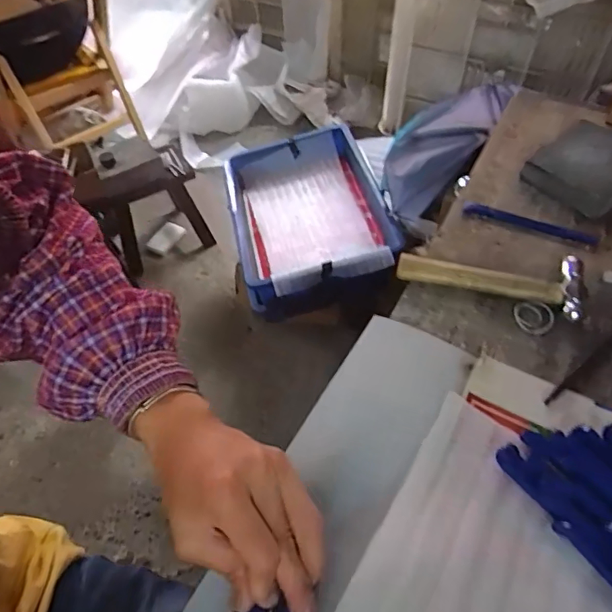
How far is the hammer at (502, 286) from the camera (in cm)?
43.3
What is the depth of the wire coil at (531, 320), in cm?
41.5
